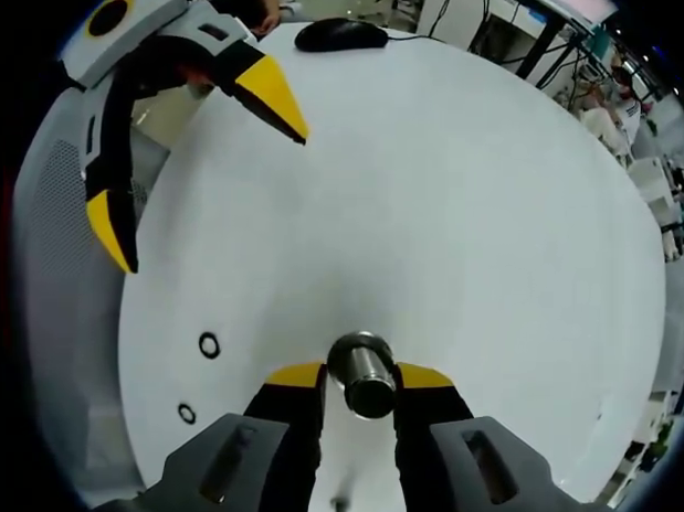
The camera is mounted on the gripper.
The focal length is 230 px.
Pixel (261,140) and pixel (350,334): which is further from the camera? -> pixel (261,140)
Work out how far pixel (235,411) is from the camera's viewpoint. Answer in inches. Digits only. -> 5.1
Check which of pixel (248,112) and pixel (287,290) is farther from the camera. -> pixel (248,112)
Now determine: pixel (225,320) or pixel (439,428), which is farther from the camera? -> pixel (225,320)
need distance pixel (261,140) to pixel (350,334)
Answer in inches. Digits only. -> 6.4
